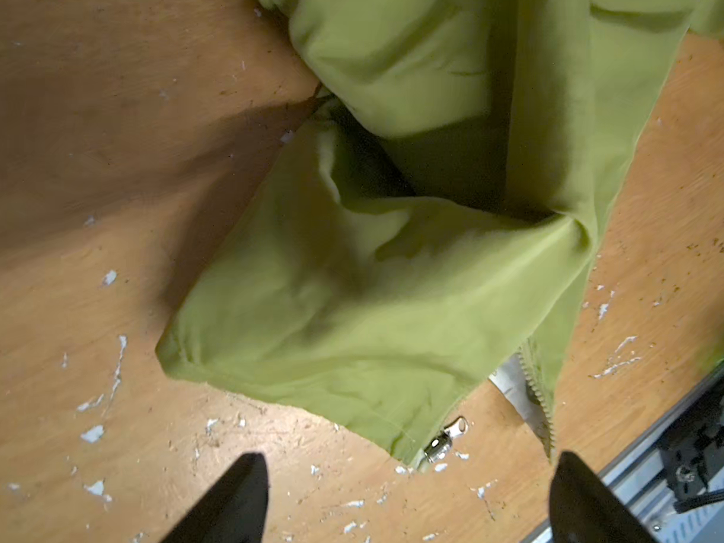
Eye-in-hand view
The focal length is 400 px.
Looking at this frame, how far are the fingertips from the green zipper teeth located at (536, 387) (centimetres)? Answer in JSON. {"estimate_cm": 20.0}
